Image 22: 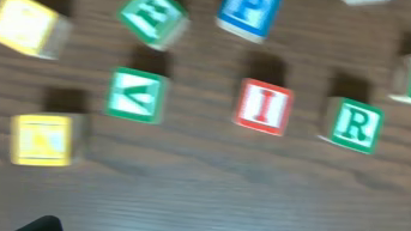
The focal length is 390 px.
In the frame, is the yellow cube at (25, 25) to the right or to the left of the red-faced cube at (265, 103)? Left
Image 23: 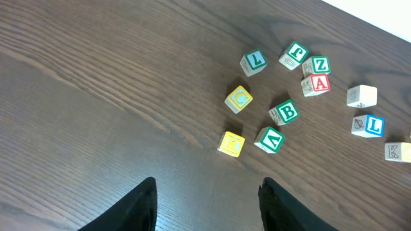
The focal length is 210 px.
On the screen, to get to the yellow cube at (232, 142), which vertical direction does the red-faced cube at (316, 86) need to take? Down
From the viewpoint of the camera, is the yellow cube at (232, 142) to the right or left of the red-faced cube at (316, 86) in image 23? Left
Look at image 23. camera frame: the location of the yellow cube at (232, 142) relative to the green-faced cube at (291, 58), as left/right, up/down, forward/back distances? Left 10.3 centimeters, down 13.3 centimeters and back 3.5 centimeters
